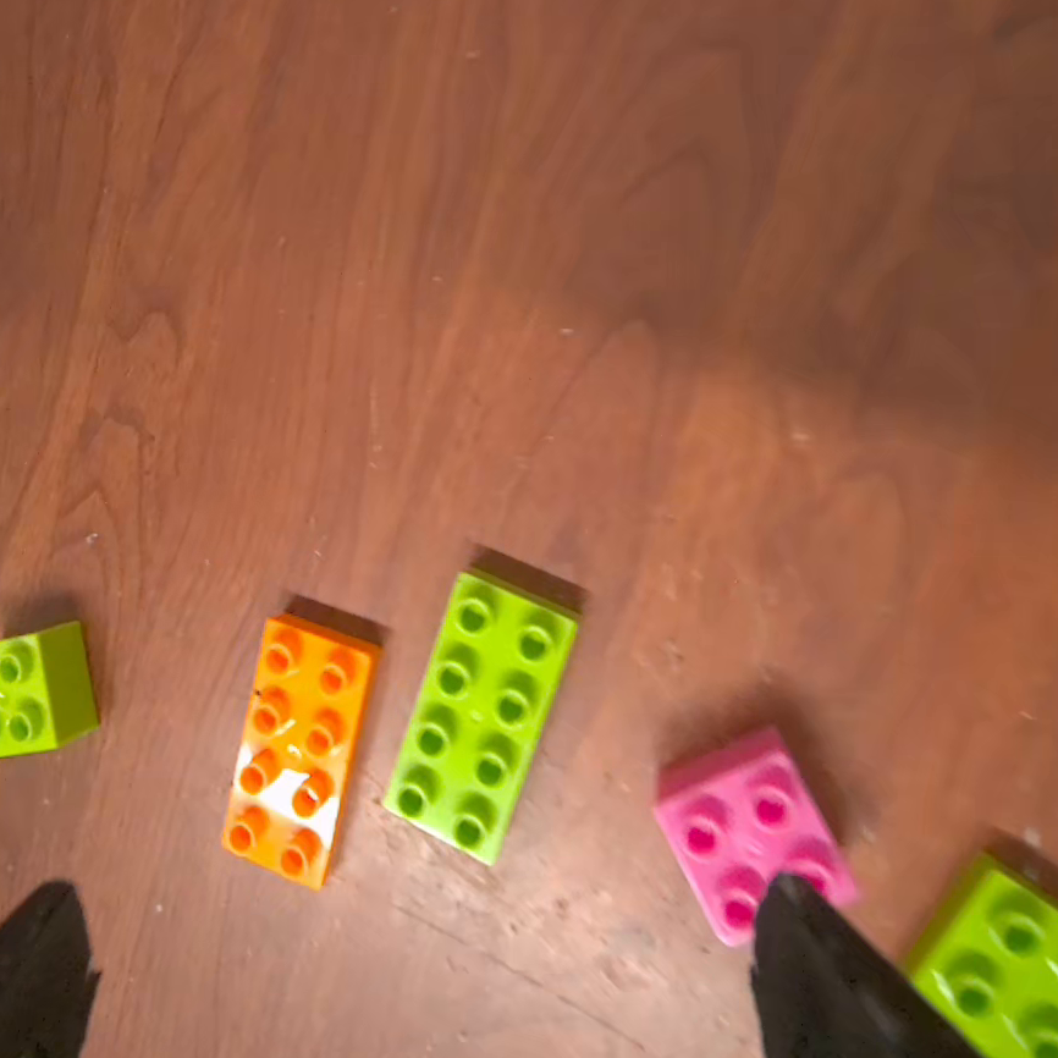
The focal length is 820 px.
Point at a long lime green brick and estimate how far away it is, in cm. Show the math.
Location: (502, 650)
Edges: (437, 837), (521, 592)
Span in pixels = √((521 − 437)² + (837 − 592)²) = 259 px
Real span ≈ 6.4 cm
Depth = focal length × real span / span in pixels = 820 × 6.4 / 259 = 20.3 cm
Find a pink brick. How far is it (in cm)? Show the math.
Location: (738, 814)
Edges: (684, 873), (817, 808)
Span in pixels = √((817 − 684)² + (873 − 808)²) = 148 px
Real span ≈ 3.2 cm
Depth = focal length × real span / span in pixels = 820 × 3.2 / 148 = 17.7 cm
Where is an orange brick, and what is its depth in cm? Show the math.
Location: (314, 671)
Edges: (269, 869), (325, 628)
Span in pixels = √((325 − 269)² + (869 − 628)²) = 247 px
Real span ≈ 6.6 cm
Depth = focal length × real span / span in pixels = 820 × 6.6 / 247 = 21.9 cm
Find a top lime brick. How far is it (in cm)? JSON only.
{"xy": [1015, 971], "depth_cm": 17.4}
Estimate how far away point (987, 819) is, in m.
0.186
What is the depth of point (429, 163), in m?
0.222
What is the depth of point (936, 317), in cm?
18.7
